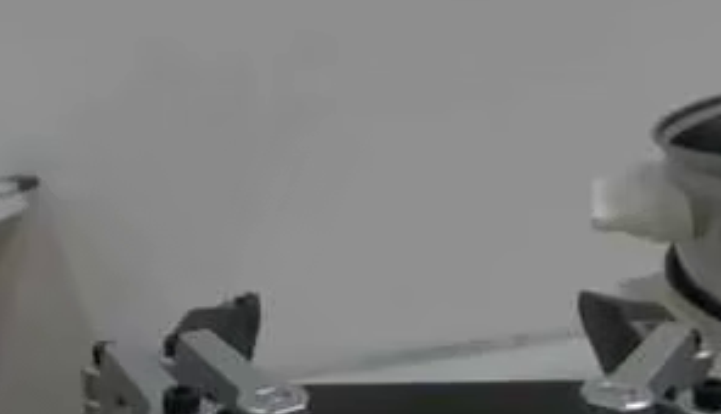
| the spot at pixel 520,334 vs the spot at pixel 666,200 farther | The spot at pixel 520,334. |
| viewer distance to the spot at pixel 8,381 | 78.2 cm. |
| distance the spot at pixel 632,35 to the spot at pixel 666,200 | 34.0 cm. |
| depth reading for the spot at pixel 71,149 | 72.7 cm. |
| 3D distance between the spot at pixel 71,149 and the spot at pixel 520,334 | 43.7 cm. |
